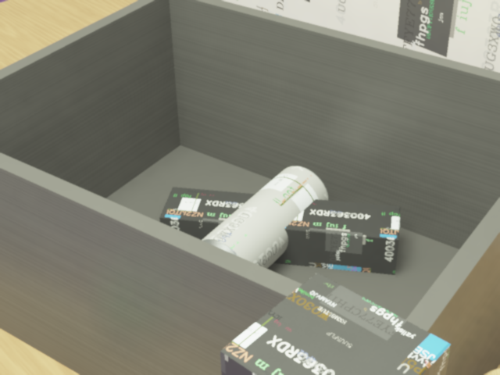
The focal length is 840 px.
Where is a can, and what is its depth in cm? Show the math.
Pixel: (268, 216)
Endpoints: (251, 198), (288, 241)
Span in pixels = sqrt((288 - 251)^2 + (241 - 198)^2) = 57 px
Physical span: about 4.8 cm
Depth = focal length * physical span / span in pixels = 840 * 4.8 / 57 = 70.7 cm
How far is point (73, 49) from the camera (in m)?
0.701
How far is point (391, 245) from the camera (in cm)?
68.6
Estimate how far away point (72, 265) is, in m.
0.552
